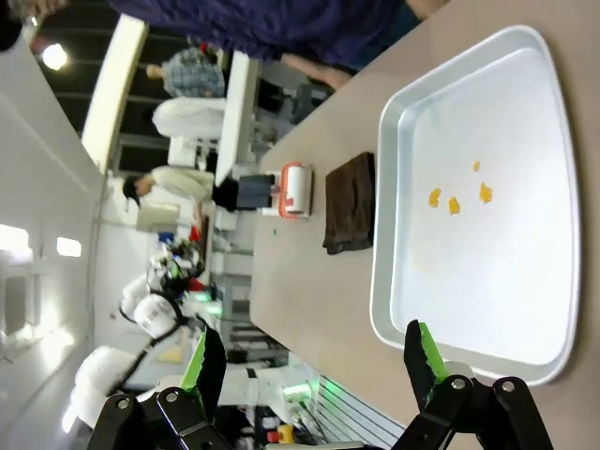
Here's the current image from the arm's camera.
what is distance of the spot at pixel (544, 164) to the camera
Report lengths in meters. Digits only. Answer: 0.27
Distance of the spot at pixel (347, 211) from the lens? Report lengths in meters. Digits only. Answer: 0.61
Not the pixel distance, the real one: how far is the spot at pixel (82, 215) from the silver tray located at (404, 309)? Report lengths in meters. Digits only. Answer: 4.80
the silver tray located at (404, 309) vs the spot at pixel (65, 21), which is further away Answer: spot at pixel (65, 21)
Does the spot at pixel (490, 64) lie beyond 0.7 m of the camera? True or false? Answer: False
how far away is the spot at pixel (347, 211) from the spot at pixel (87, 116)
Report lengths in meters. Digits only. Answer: 5.25
